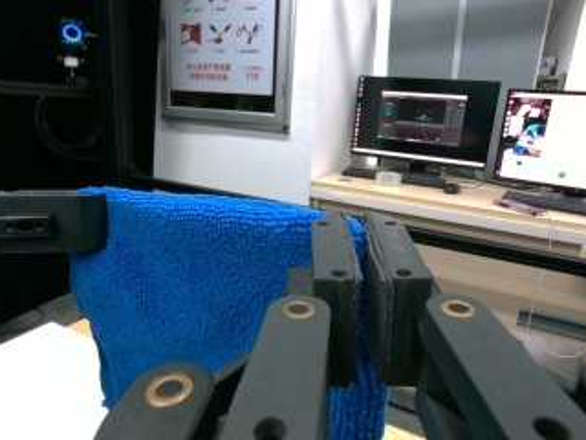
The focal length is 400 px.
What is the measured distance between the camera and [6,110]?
4.462ft

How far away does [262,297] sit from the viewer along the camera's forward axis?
0.145 m

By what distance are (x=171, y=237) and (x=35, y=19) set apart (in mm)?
1601

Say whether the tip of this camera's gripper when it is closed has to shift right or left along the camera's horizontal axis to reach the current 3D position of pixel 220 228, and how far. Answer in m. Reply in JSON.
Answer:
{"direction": "left", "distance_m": 0.043}

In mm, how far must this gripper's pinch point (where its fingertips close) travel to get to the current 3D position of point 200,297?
80

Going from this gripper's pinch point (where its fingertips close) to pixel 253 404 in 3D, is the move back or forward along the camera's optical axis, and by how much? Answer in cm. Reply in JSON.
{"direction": "back", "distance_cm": 6.7}

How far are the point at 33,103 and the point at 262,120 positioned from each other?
0.792m

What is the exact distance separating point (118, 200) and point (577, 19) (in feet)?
13.421

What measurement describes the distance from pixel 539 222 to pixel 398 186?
1.706 ft

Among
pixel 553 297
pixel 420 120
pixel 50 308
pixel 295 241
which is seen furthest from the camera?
pixel 50 308

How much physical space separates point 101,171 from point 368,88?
3.953 ft

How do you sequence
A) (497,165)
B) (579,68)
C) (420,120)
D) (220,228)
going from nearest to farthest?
(220,228) → (497,165) → (420,120) → (579,68)

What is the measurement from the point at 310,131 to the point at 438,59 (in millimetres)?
785

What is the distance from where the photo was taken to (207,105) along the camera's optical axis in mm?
1691

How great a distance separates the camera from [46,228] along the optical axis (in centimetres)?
16.9

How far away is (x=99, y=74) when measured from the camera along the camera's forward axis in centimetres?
149.8

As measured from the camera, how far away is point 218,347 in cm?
16.8

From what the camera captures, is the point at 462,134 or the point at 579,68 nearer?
the point at 462,134

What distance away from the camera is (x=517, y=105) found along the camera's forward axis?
58.07 inches

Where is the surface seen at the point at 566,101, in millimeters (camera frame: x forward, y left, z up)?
(1374, -995, 429)

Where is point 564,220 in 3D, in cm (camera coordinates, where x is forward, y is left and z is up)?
(118.8, -85.2, -0.3)

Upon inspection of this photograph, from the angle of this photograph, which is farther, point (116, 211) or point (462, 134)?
point (462, 134)

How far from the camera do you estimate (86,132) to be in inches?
63.36

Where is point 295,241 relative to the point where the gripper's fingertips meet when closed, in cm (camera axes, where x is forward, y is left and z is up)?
(1.2, 1.5, 0.0)

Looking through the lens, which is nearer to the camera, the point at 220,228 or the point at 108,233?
the point at 220,228

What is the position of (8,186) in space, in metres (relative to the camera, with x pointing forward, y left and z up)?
(1.408, 0.965, 0.115)

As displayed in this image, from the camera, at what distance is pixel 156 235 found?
0.560ft
